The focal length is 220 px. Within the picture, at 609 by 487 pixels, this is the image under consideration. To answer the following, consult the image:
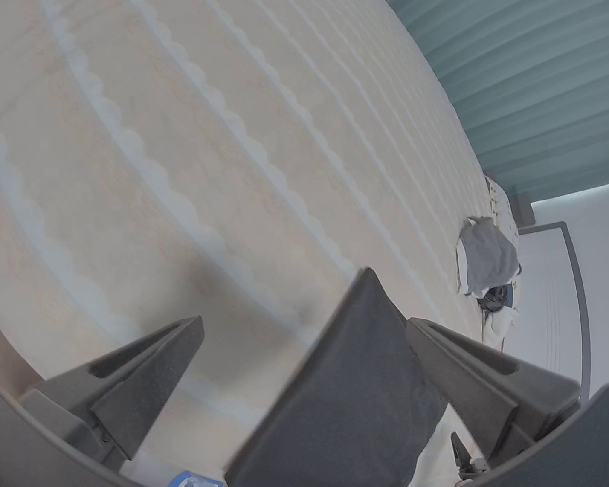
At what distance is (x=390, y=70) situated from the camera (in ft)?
1.255

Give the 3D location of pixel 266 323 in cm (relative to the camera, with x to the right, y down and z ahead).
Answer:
(-2.8, 6.0, 16.1)

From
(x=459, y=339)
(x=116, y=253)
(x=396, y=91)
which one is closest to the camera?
(x=459, y=339)

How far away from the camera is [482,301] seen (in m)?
0.546

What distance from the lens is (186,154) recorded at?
13.5 cm

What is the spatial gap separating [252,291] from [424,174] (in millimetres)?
393

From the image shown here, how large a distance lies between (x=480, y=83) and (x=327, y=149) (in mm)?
1523

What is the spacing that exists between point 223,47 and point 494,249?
628mm

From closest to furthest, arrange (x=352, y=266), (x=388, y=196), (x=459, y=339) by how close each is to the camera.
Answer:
(x=459, y=339) < (x=352, y=266) < (x=388, y=196)

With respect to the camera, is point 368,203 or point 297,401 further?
point 368,203

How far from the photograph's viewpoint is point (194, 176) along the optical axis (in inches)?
5.42

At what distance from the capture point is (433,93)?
2.045 ft

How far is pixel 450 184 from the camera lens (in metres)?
0.496

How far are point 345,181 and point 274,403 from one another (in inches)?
8.58

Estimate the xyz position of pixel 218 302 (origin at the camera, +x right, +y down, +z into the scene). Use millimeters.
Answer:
(-56, 40, 141)

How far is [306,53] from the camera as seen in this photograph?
0.220 meters

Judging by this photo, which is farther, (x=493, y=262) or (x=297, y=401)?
(x=493, y=262)

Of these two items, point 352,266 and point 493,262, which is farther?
point 493,262

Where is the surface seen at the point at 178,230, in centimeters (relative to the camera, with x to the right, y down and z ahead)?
(-8.0, -0.7, 13.0)

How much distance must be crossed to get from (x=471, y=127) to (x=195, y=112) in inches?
67.01

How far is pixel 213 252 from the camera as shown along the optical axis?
14.3cm

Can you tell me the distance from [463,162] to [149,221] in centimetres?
93.2

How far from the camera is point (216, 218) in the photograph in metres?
0.146
